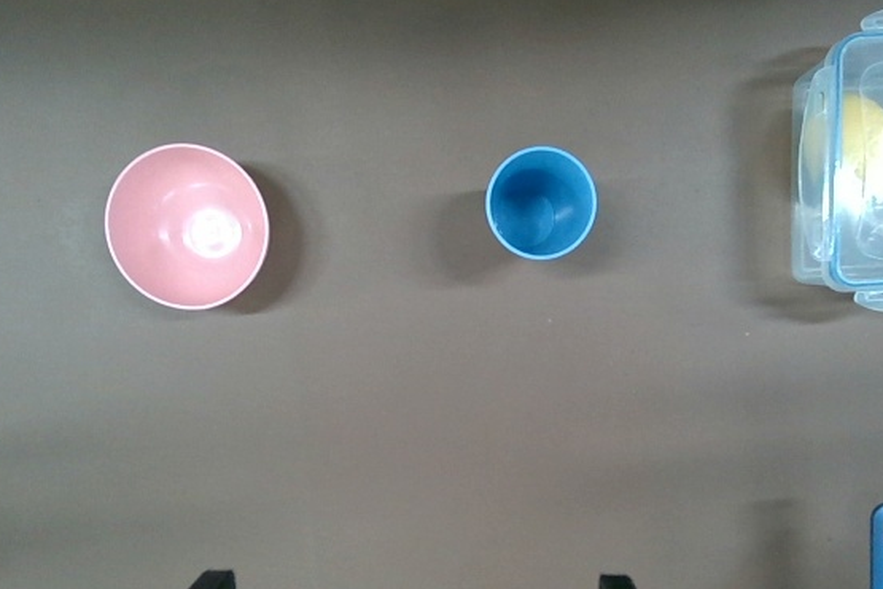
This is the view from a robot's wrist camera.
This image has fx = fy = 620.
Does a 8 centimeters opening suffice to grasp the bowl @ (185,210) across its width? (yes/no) no
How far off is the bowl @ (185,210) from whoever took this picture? about 547 millimeters
